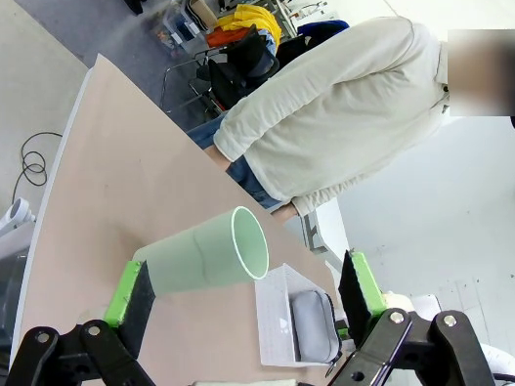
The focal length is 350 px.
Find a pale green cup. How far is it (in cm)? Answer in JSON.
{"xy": [222, 251], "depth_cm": 37.0}
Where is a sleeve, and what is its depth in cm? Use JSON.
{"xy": [373, 46], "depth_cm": 66.7}
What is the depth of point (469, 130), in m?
2.384
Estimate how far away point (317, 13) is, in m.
5.038
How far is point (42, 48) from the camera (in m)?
1.549
